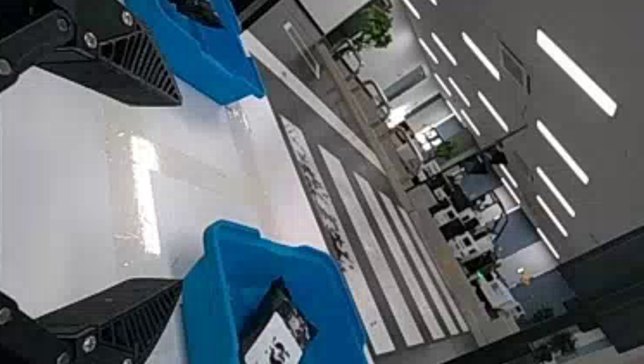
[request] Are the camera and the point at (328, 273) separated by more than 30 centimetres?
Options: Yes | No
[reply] Yes
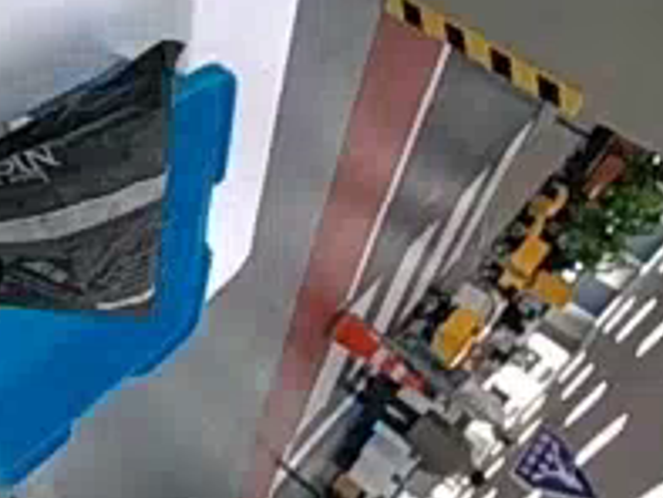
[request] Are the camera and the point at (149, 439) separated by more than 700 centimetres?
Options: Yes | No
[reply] No
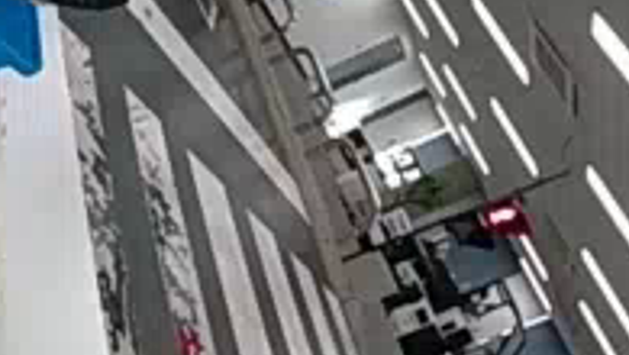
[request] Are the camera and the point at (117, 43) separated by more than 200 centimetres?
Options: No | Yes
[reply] Yes
